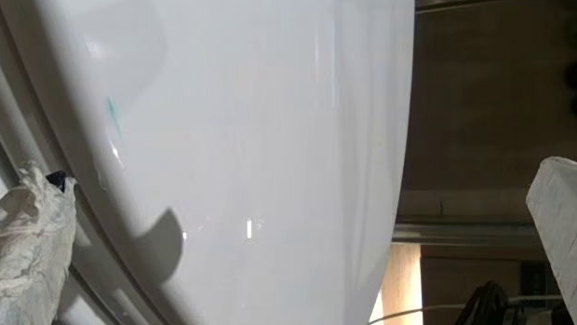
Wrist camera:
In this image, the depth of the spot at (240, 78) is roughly 219 mm.
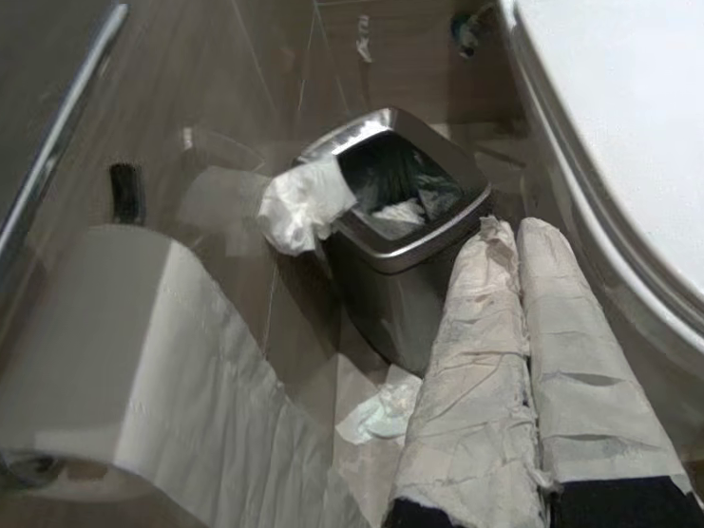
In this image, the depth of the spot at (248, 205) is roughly 691 mm.
